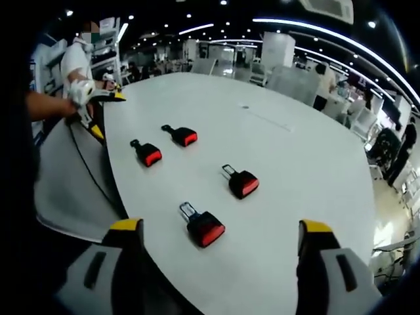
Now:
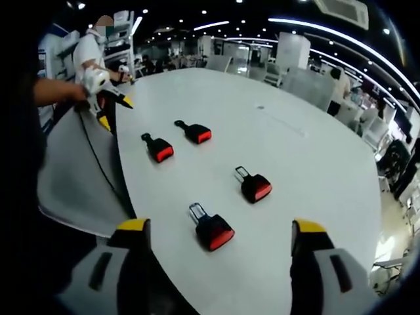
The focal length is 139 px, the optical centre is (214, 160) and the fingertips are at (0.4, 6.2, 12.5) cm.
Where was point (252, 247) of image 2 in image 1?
[243, 241]
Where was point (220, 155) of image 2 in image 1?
[206, 155]
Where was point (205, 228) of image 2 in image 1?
[196, 225]
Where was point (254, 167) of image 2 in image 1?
[240, 164]
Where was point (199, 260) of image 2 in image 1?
[192, 258]
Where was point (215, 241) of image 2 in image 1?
[207, 237]
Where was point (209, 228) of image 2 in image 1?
[199, 225]
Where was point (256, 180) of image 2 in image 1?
[243, 176]
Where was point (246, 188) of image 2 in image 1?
[233, 185]
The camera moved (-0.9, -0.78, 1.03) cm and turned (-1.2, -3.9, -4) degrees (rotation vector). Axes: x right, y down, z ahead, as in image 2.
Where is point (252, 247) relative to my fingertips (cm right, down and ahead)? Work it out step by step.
Match in image 1: (243, 241)
Lens distortion: too large to triangulate
Depth ≈ 19.5 cm
Right of the camera ≈ 6.3 cm
Down from the camera ≈ 14.5 cm
From the fingertips = (right, down, depth) - fingertips = (6.3, 14.5, 19.5) - (0.4, 6.2, 12.5) = (5.9, 8.3, 7.0) cm
If I closed now, would that point be between the fingertips? no
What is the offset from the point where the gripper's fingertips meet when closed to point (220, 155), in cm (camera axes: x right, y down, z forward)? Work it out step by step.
Match in image 1: (206, 155)
Lens distortion: small
Without the rotation = (206, 155) rotated by (1.2, 3.9, 4) degrees = (216, 152)
Parallax in x = 216 - 220 = -4 px, too small to triangulate
Depth ≈ 35.2 cm
Right of the camera ≈ 1.4 cm
Down from the camera ≈ -1.4 cm
From the fingertips = (right, down, depth) - fingertips = (1.4, -1.4, 35.2) - (0.4, 6.2, 12.5) = (1.0, -7.6, 22.7) cm
If I closed now, would that point be between the fingertips? no
